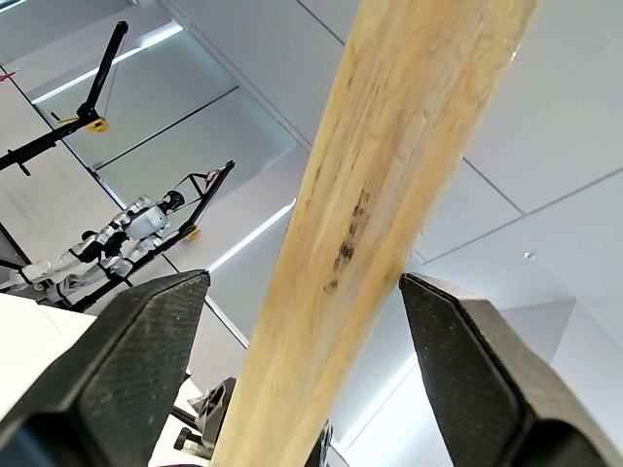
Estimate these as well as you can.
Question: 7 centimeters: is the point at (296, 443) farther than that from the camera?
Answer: Yes

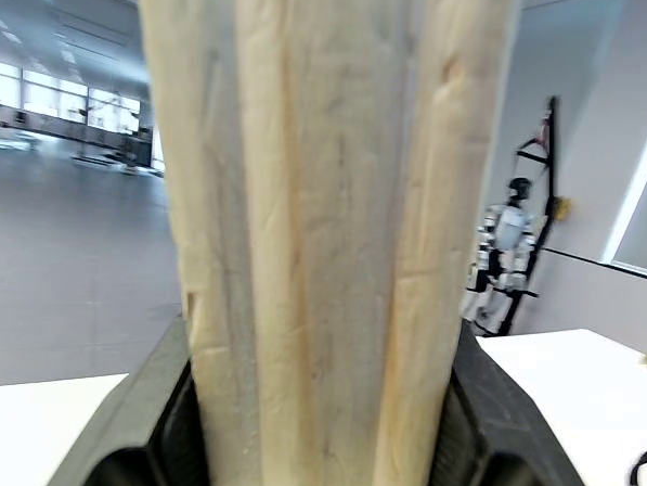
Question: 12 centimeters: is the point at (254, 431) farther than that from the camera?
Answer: No

